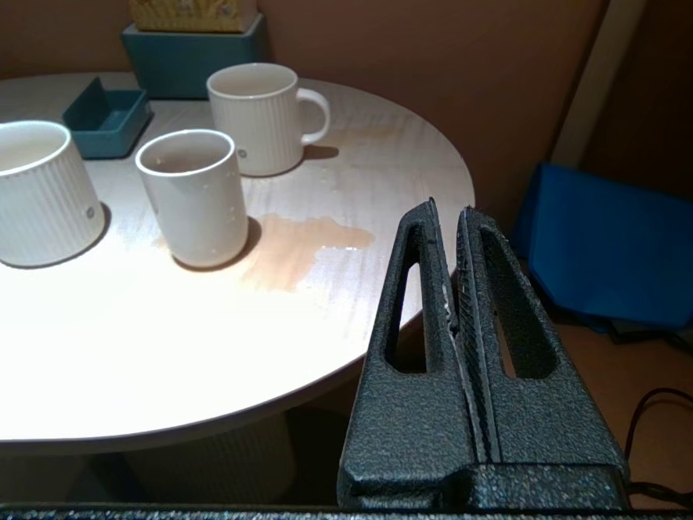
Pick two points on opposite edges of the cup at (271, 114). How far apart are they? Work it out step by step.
True size ≈ 12.3 cm
Edges: (260, 64), (284, 171)
Apparent size = √((284 − 260)² + (171 − 64)²) = 110 px
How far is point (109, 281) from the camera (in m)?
0.428
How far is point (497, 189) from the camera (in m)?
0.998
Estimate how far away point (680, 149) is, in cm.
84.7
